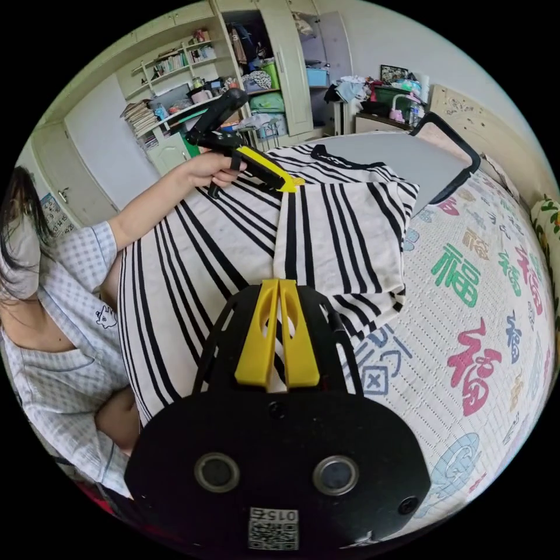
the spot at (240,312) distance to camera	88 millimeters.
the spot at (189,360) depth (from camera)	157 millimeters.
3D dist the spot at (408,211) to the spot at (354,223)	101 millimeters.
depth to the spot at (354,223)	208 millimeters.
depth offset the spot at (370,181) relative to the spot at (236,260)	43 millimeters.
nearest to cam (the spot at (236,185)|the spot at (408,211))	The spot at (408,211).
